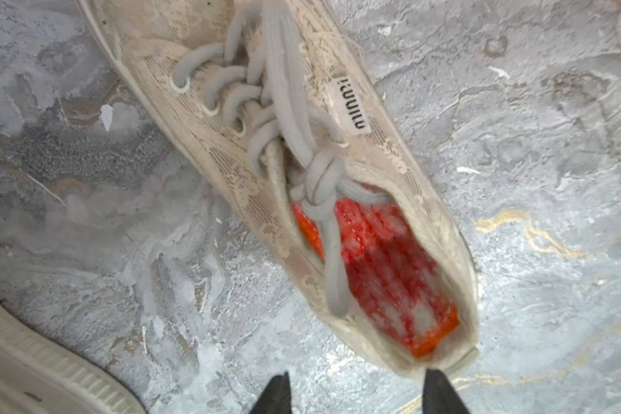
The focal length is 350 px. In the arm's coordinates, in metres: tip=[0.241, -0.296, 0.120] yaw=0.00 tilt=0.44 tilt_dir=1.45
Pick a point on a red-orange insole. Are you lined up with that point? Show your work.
Red-orange insole: pixel (392, 270)
Going straight down, the gripper lands at: (346, 275)
Error right in the picture ≈ 0.015 m
Error up in the picture ≈ 0.020 m
Picture right, in the arm's axes = (cos(yaw), sin(yaw)) = (cos(0.00), sin(0.00)) = (1.000, 0.000)
Picture up, in the arm's axes = (-sin(yaw), cos(yaw)) = (0.000, 1.000)
Move = error right * picture right + error up * picture up = 0.015 * (1.000, 0.000) + 0.020 * (0.000, 1.000) = (0.015, 0.020) m
Target = tip + move = (0.241, -0.296) + (0.015, 0.020) = (0.256, -0.276) m
Distance to move = sqrt(0.015^2 + 0.020^2) = 0.025 m
Lined up (within 0.02 m)? 0.025 >= 0.02, so no
